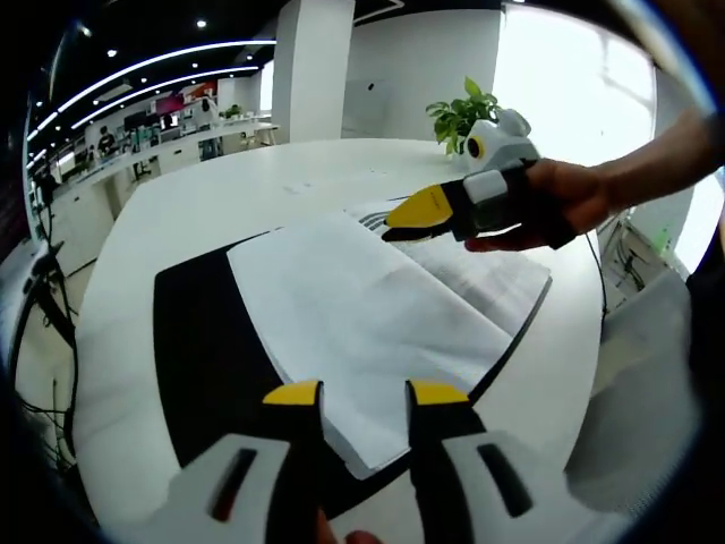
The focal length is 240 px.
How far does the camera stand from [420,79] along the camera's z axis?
6.904 feet

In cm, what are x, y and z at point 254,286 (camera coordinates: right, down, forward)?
(-11.7, 1.5, 23.3)

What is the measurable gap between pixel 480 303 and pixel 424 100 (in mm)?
2910

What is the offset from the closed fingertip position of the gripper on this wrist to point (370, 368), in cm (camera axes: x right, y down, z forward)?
(0.1, 1.6, 5.9)

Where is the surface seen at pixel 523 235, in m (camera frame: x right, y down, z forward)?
(0.150, -0.035, 0.187)

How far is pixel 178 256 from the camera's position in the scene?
10.26 inches

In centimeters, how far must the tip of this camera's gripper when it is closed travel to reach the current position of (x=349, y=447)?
5.9

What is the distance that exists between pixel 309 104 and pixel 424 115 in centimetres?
134.6

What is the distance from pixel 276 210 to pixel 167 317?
0.835 ft

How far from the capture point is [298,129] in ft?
7.728

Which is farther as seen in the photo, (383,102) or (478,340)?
(383,102)

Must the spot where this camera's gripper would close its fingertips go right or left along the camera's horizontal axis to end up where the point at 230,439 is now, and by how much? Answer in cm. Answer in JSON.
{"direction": "left", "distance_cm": 4.7}

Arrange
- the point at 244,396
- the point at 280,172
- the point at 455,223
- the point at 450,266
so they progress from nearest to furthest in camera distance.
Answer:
1. the point at 244,396
2. the point at 455,223
3. the point at 450,266
4. the point at 280,172

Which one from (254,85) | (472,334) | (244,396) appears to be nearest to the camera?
(244,396)

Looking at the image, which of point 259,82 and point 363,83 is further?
point 259,82

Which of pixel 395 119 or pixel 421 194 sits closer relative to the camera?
pixel 421 194

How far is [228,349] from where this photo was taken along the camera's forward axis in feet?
0.566

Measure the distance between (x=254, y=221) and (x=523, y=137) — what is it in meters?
0.378

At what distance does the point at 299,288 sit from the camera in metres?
0.237

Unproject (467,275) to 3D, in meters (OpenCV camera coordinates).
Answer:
(0.123, 0.005, 0.268)

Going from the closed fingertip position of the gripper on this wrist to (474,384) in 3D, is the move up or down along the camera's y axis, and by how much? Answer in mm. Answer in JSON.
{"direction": "down", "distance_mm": 33}

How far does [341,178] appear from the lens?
0.529m

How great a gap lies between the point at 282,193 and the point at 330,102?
8.897 ft

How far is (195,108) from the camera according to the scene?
261.0 cm

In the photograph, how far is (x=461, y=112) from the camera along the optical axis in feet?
2.338

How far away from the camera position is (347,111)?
9.982ft

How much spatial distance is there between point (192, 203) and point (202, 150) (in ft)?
14.256
